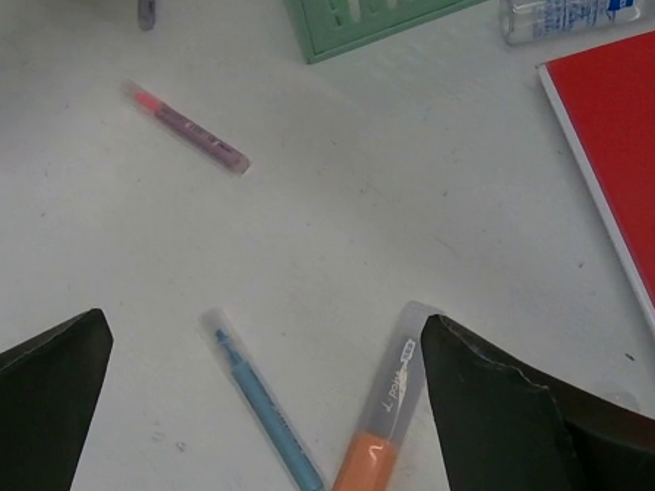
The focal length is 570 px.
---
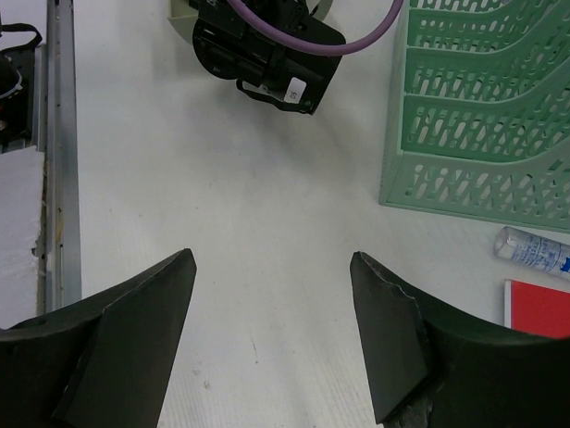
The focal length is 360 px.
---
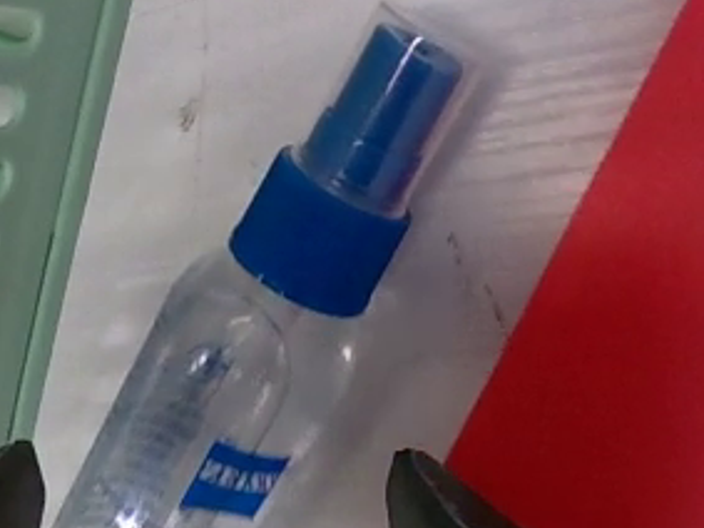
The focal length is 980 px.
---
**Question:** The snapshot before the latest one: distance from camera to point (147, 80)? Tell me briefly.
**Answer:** I'd say 54.2 cm.

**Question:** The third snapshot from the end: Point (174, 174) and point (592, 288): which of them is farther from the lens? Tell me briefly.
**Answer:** Farther: point (174, 174)

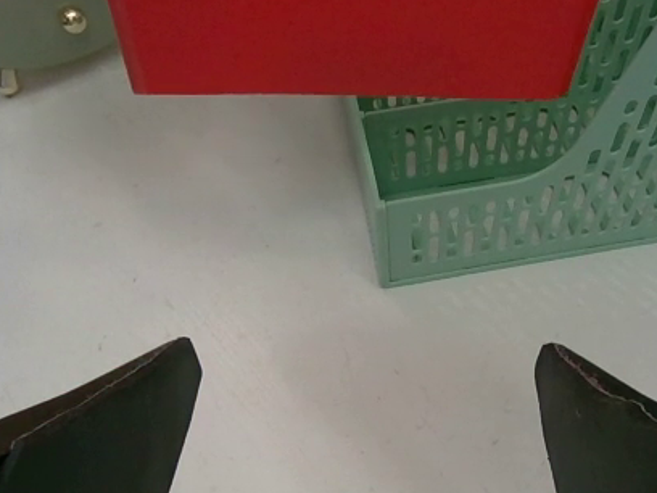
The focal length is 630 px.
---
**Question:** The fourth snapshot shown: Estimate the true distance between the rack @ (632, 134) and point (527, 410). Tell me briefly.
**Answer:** Just about 17.7 cm.

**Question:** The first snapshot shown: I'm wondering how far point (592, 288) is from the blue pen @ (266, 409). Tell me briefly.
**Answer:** Around 18.1 cm, point to point.

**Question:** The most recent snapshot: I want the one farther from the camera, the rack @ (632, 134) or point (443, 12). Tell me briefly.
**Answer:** The rack @ (632, 134) lies farther out.

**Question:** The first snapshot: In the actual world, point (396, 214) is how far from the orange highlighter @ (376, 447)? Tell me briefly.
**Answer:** roughly 13.3 cm

